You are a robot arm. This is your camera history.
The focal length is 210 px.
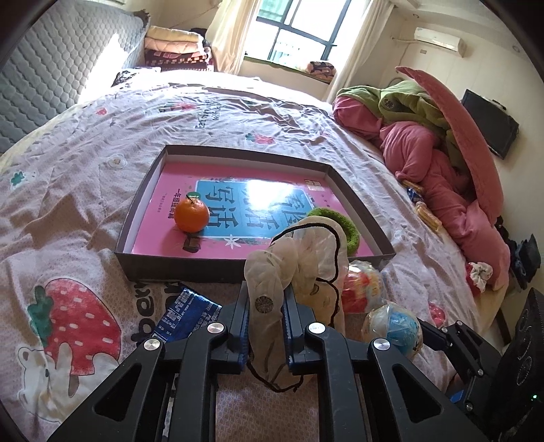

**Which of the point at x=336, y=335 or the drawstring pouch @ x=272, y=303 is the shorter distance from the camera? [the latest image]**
The point at x=336, y=335, by the look of it.

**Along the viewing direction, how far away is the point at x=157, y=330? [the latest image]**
I'd say 120 mm.

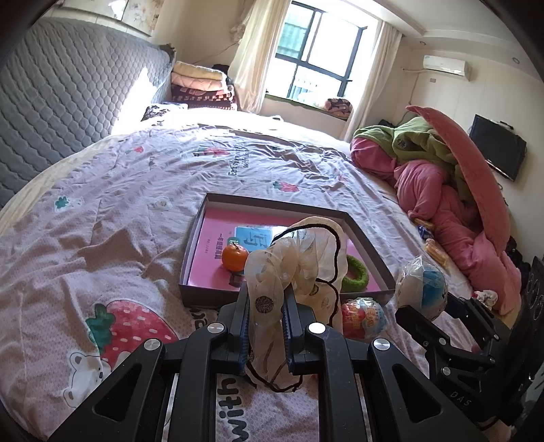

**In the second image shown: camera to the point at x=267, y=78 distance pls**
Somewhere near 2123 mm.

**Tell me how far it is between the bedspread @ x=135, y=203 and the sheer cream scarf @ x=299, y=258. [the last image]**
337 mm or so.

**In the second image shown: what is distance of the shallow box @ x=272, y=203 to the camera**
410 mm or so.

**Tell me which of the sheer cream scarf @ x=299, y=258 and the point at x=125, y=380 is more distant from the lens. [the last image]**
The sheer cream scarf @ x=299, y=258 is further away.

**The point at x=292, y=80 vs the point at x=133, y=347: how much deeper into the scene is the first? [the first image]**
2162 mm more distance.

